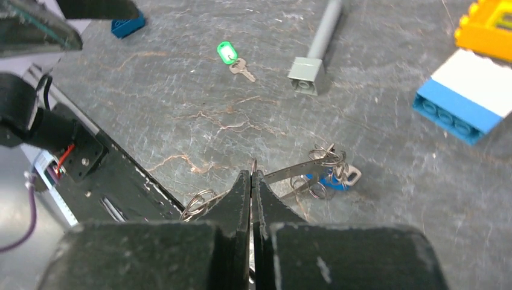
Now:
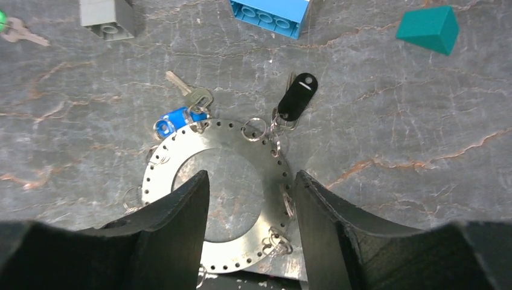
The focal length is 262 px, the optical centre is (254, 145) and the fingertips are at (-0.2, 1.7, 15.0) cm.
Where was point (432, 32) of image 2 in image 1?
out of view
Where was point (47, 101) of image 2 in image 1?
[234, 117]
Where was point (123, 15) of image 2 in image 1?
[318, 78]
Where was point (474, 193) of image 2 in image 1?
out of view
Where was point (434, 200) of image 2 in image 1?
out of view
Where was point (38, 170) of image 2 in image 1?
[205, 162]
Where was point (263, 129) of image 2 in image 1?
[402, 214]
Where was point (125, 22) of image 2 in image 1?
[317, 83]
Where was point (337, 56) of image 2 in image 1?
out of view
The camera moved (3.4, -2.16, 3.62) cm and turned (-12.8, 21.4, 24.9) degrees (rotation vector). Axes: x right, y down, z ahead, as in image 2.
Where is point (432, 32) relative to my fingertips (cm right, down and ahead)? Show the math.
Same point in image 1: out of view, so can't triangulate
Depth by eye ≈ 21.1 cm
Right of the camera ≈ 14.5 cm
Down from the camera ≈ -9.3 cm
From the fingertips = (right, down, depth) − fingertips = (14.5, -9.3, 21.1) − (-0.2, 1.7, 15.0) = (14.7, -11.0, 6.1) cm
Would the fingertips close on that exact spot? no
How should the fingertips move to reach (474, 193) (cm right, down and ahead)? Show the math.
Same point in image 1: out of view, so can't triangulate
Depth by eye ≈ 22.2 cm
Right of the camera ≈ 18.9 cm
Down from the camera ≈ 4.1 cm
From the fingertips = (right, down, depth) − fingertips = (18.9, 4.1, 22.2) − (-0.2, 1.7, 15.0) = (19.1, 2.4, 7.2) cm
Would the fingertips close on that exact spot? no
